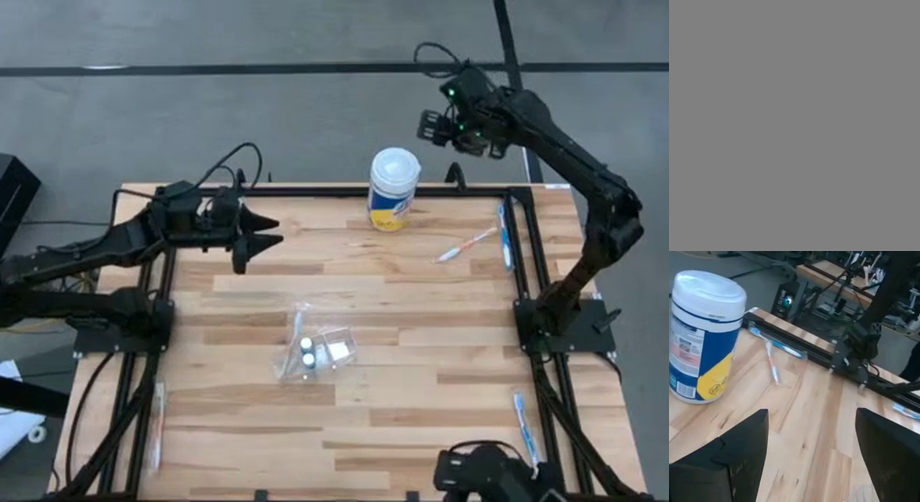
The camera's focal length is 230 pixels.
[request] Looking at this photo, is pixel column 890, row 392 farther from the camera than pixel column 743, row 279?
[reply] No.
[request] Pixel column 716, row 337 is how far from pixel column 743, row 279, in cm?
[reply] 371.3
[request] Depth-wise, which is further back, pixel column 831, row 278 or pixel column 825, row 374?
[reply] pixel column 831, row 278
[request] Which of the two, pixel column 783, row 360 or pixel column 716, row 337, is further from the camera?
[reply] pixel column 783, row 360
